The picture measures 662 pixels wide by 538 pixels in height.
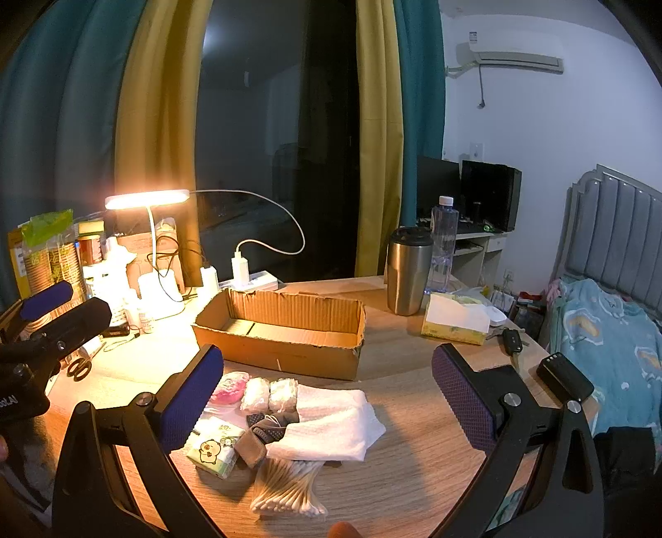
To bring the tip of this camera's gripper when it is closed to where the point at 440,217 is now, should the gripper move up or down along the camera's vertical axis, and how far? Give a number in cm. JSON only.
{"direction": "up", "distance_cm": 15.0}

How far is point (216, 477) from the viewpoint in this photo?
0.185 meters

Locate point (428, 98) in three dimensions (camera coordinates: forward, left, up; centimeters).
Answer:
(124.7, -64.3, 109.0)

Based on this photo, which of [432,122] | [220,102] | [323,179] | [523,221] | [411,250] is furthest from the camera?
[523,221]

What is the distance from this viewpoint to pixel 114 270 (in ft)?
1.267

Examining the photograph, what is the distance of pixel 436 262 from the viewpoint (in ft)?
1.761

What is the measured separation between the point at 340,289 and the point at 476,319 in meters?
0.325

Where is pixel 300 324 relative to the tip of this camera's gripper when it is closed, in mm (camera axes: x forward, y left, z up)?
(322, 49, -60)

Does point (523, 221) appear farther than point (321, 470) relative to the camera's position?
Yes

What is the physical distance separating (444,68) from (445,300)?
1.657 m

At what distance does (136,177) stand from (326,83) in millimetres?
990

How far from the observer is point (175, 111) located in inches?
19.10

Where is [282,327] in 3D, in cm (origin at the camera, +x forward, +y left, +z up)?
(45.6, 8.1, -10.3)

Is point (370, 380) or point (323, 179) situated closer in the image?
point (370, 380)

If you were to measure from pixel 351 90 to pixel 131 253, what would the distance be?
1.140 meters

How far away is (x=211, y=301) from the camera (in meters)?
0.414

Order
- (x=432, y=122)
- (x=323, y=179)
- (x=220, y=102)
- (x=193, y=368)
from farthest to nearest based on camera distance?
(x=432, y=122) > (x=323, y=179) > (x=220, y=102) > (x=193, y=368)

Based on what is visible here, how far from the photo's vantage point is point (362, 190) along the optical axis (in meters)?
0.980

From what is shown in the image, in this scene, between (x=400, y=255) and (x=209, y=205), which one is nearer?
(x=400, y=255)

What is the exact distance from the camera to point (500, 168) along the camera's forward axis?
1.319 m

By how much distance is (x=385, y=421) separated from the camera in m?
0.271

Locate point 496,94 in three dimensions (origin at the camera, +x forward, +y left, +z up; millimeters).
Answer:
(1316, -1345, 1403)

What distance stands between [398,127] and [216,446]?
1155 millimetres

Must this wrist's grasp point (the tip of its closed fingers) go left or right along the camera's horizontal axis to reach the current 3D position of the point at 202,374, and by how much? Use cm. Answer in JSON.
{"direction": "left", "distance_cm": 5.0}

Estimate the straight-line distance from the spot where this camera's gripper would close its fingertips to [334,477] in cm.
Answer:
19.3

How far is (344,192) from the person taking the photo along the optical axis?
1.145 metres

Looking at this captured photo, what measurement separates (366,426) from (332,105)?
1269 millimetres
